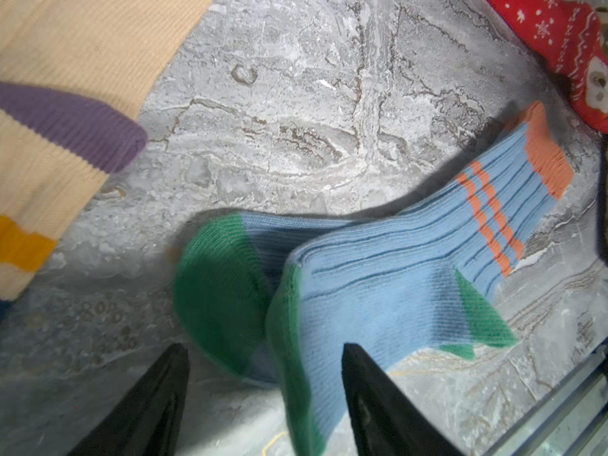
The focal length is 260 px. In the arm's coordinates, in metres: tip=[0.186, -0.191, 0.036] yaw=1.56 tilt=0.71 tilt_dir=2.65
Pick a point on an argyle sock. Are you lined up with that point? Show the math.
Argyle sock: pixel (389, 285)
Spot straight below the gripper: (251, 345)
Offset right in the image ≈ 0.078 m
Offset up in the image ≈ 0.022 m
Image right, in the arm's axes = (cos(yaw), sin(yaw)) = (cos(1.56), sin(1.56)) = (0.011, 1.000)
Image up, in the arm's axes = (-sin(yaw), cos(yaw)) = (-1.000, 0.011)
Move = offset right × image right + offset up × image up = 0.078 × (0.011, 1.000) + 0.022 × (-1.000, 0.011) = (-0.021, 0.078) m
New position = tip + move = (0.186, -0.191) + (-0.021, 0.078) = (0.165, -0.113) m
Distance to move = √((-0.021)² + 0.078²) = 0.081 m
Lined up (within 0.02 m)? 0.081 ≥ 0.02, so no
